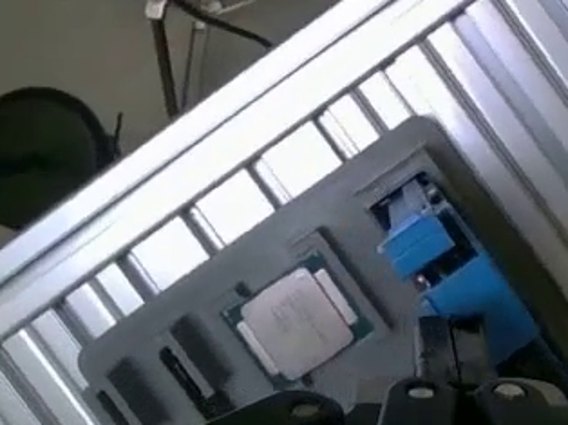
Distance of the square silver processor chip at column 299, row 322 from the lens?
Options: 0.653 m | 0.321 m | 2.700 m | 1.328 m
0.321 m
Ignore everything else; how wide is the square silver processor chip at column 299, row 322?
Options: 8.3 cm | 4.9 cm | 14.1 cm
4.9 cm
